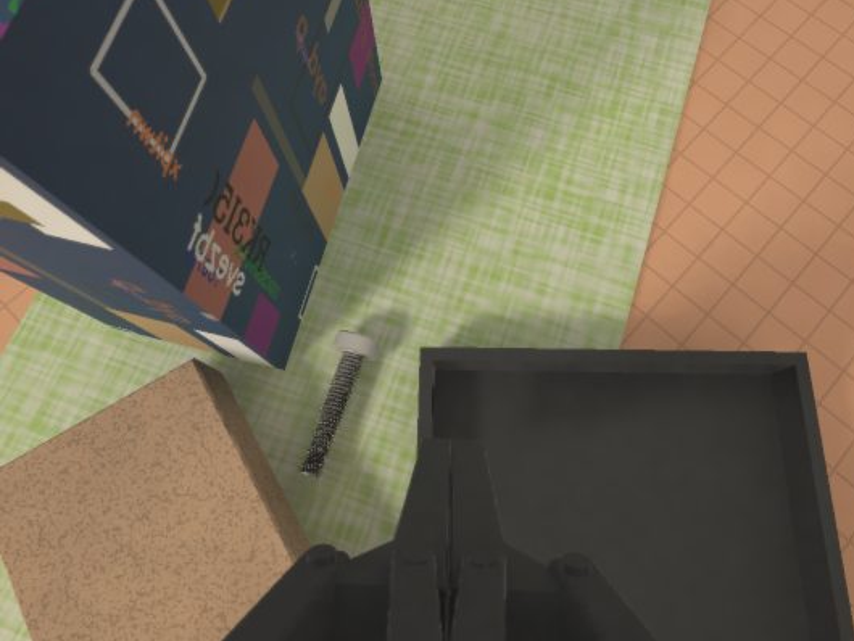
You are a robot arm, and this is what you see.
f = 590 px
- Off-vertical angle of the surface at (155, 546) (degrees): 90
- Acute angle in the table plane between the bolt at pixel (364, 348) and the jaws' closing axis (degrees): 75
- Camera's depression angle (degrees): 73
